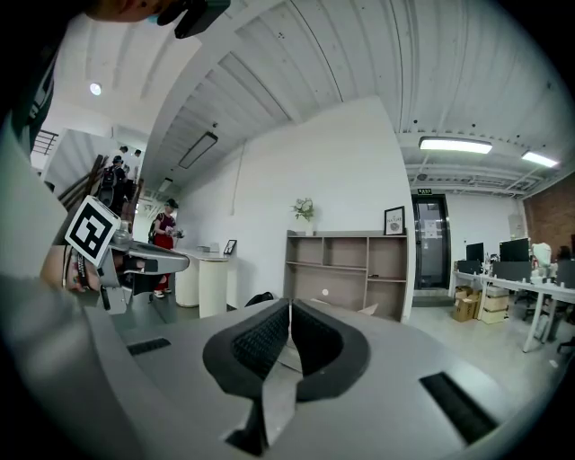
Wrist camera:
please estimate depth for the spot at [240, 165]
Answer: approximately 1.97 metres
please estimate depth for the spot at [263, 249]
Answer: approximately 1.45 metres
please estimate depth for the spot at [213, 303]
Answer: approximately 1.16 metres
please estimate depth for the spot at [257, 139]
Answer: approximately 1.89 metres
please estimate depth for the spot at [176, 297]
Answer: approximately 1.46 metres
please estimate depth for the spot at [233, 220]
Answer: approximately 1.81 metres
